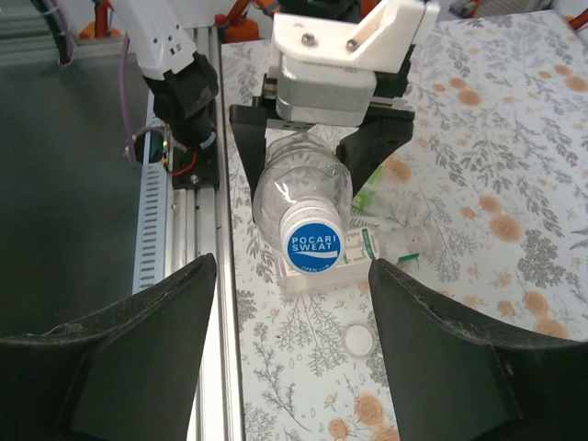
After giving the photo a quarter turn to the right, is the gripper below or above the labelled bottle at <367, 251>?
Answer: Above
When the gripper slides sideways to push the loose white cap at <358, 341>, which side of the gripper leads, left or right, from the camera's view?
Answer: Right
